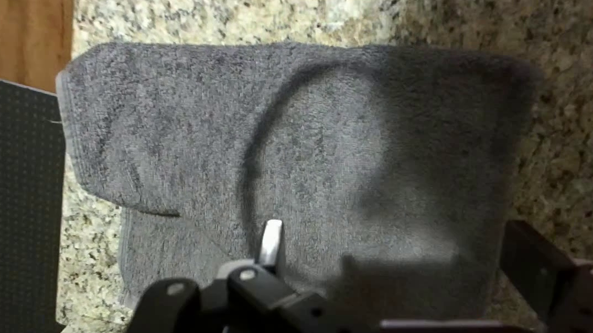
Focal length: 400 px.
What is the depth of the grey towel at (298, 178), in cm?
35.9
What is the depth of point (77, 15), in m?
0.343
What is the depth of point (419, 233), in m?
0.400
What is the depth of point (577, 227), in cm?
41.1
